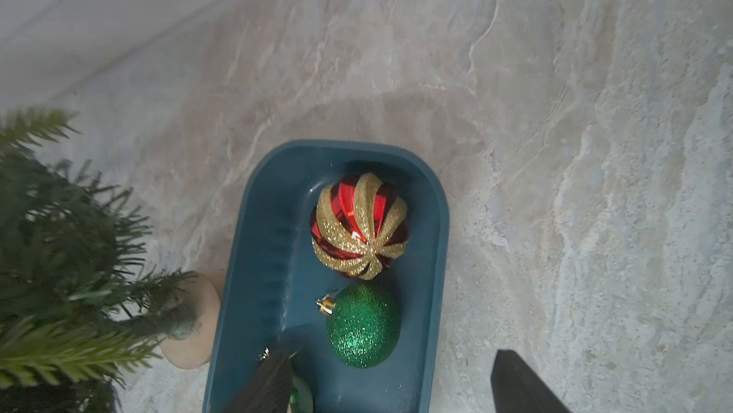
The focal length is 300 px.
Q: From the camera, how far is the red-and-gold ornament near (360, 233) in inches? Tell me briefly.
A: 8.1 in.
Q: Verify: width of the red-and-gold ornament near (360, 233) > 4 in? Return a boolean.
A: False
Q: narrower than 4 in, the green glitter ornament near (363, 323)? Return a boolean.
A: True
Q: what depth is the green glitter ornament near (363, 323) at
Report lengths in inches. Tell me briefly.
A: About 8.6 in from the camera.
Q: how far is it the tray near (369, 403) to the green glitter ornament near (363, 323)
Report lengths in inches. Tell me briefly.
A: Straight line: 3.5 in.
